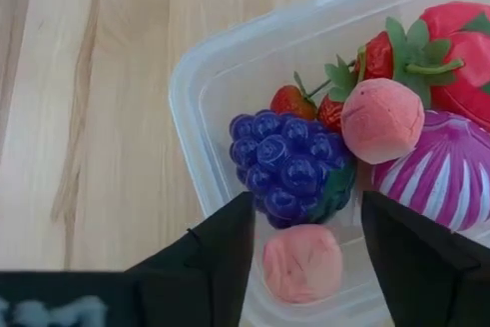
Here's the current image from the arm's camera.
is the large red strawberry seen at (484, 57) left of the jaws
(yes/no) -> no
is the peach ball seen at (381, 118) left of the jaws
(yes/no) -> no
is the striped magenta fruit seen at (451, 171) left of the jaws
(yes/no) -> no
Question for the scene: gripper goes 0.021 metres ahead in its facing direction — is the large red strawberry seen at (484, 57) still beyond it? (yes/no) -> yes
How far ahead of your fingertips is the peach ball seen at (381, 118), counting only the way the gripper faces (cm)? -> 1.7 centimetres
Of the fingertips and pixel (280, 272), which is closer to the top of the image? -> the fingertips
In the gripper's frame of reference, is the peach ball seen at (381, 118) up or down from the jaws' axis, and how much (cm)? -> 2.5 centimetres up
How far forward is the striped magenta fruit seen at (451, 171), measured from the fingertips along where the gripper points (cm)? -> 1.1 centimetres
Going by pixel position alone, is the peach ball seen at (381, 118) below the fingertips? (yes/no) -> no
